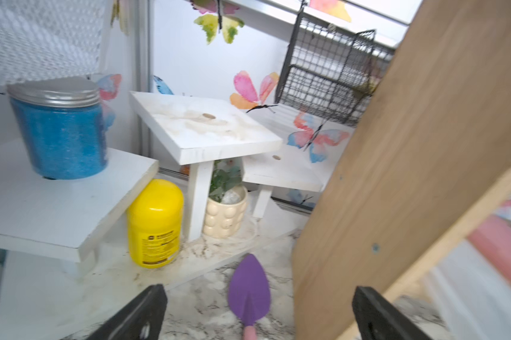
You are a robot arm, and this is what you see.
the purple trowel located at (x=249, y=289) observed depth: 33.4 cm
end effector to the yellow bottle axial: 15.0 cm
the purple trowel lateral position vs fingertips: left: 1.6 cm
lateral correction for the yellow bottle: left
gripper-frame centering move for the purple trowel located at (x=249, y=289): left: 1.6 cm, down: 21.2 cm
